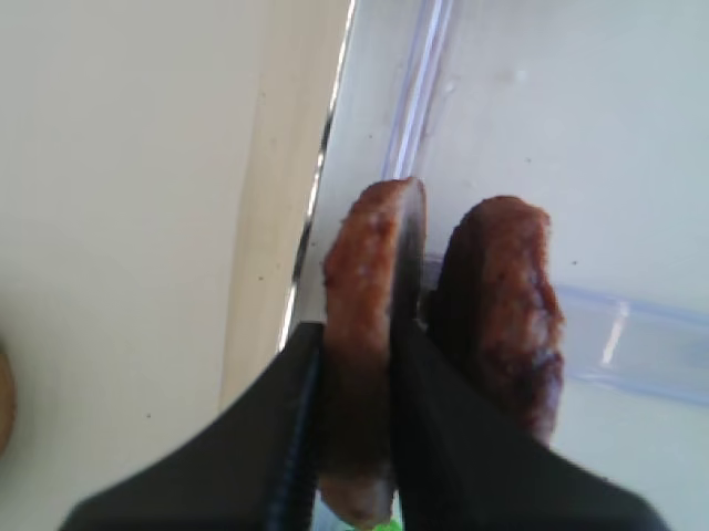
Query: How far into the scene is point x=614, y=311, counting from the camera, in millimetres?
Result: 193 mm from the camera.
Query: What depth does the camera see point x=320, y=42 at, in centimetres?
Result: Looks like 17.8 cm.
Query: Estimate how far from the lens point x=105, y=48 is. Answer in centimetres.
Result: Point x=105, y=48 sits about 17.9 cm away.
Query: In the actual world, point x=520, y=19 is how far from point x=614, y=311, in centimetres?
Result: About 10.5 cm, straight-line.
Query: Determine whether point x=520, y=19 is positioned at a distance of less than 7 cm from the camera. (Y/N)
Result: N
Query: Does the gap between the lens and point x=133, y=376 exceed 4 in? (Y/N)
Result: Y
